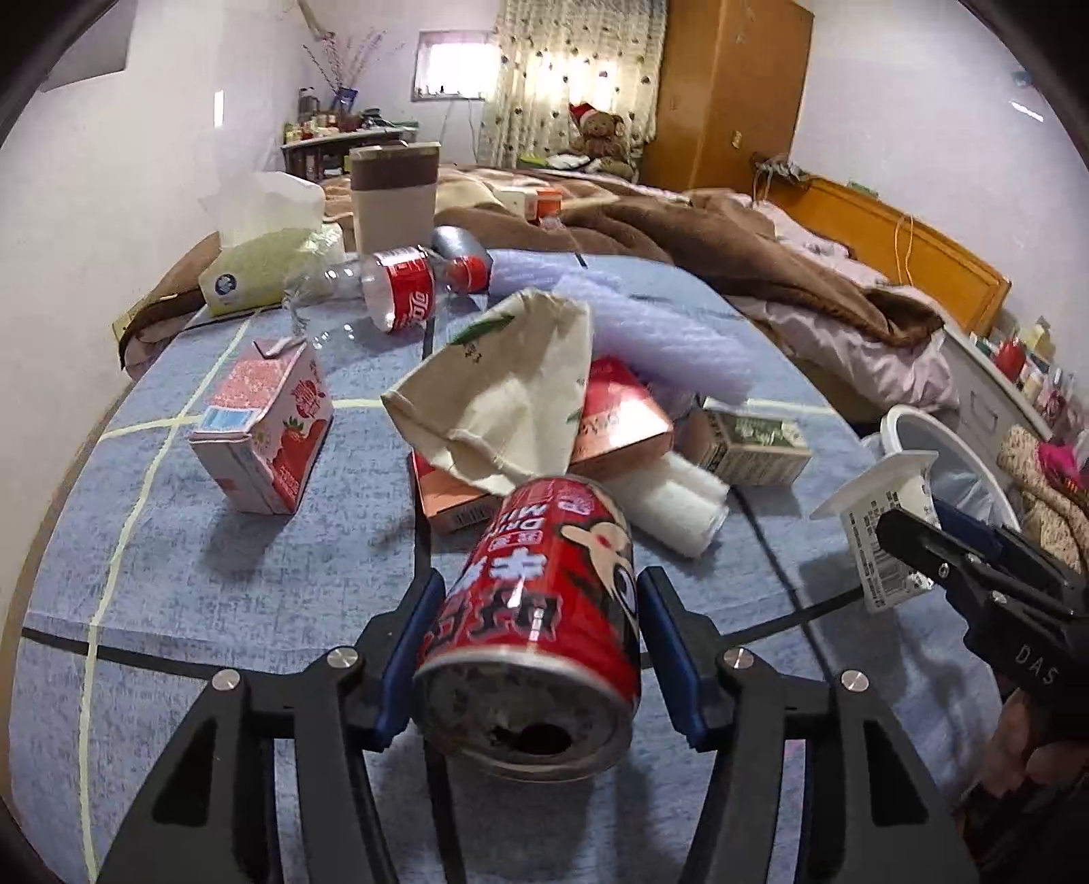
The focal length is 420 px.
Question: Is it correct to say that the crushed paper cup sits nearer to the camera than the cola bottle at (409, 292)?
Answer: yes

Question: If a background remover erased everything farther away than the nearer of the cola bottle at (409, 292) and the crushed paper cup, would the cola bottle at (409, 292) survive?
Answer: no

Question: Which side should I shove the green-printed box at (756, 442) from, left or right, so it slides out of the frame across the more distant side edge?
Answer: right

